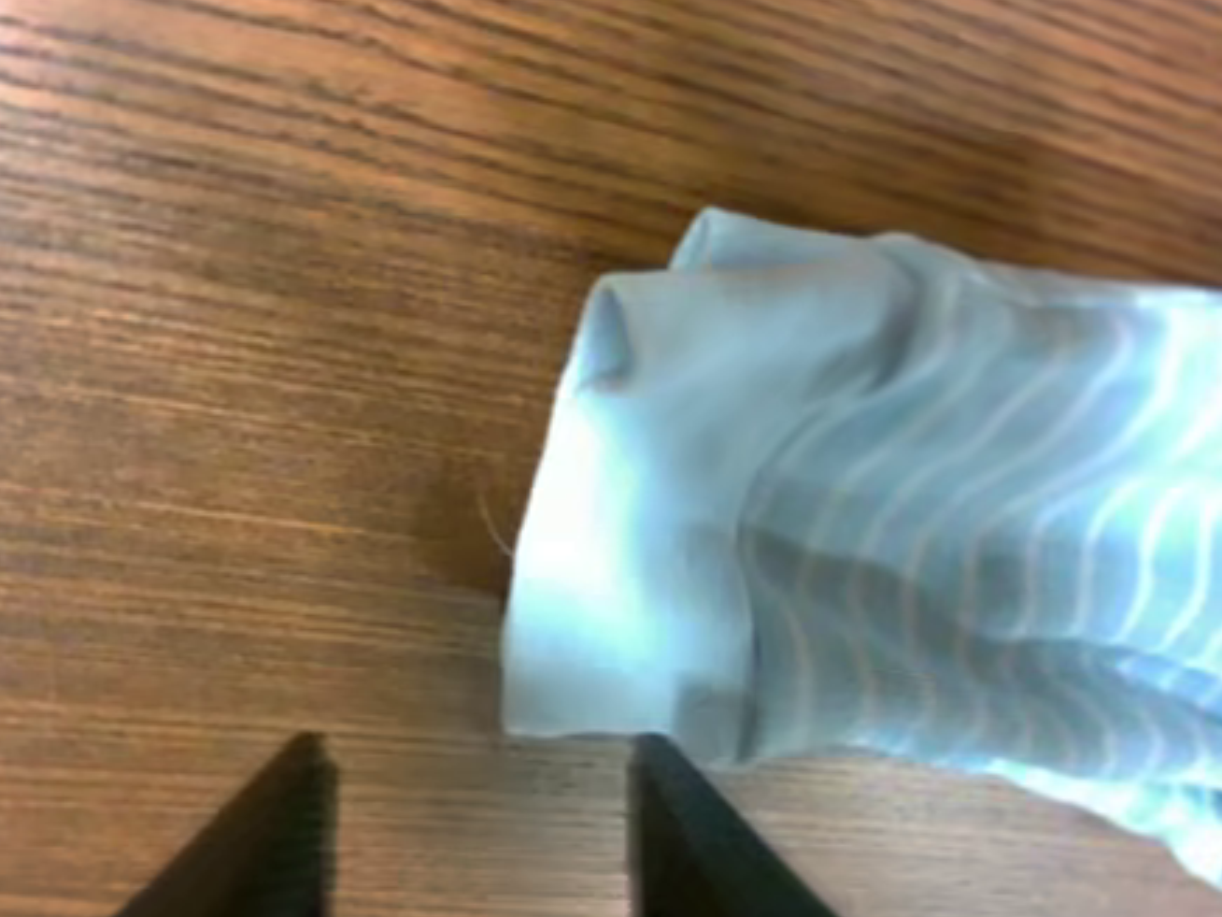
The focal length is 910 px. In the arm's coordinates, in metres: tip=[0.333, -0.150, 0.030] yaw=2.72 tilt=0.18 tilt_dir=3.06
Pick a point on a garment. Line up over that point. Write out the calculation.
Garment: at (957, 511)
Going straight down, the gripper lands at: (435, 578)
Gap right in the image ≈ 0.073 m
Gap up in the image ≈ 0.011 m
Image right, in the arm's axes = (cos(yaw), sin(yaw)) = (cos(2.72), sin(2.72)) = (-0.912, 0.409)
Image up, in the arm's axes = (-sin(yaw), cos(yaw)) = (-0.409, -0.912)
Move = gap right * image right + gap up * image up = 0.073 * (-0.912, 0.409) + 0.011 * (-0.409, -0.912) = (-0.071, 0.020) m
Target = tip + move = (0.333, -0.150) + (-0.071, 0.020) = (0.262, -0.130) m
Length of the move = sqrt((-0.071)^2 + 0.020^2) = 0.074 m
Lined up before the move (within 0.02 m)? 0.074 >= 0.02, so no
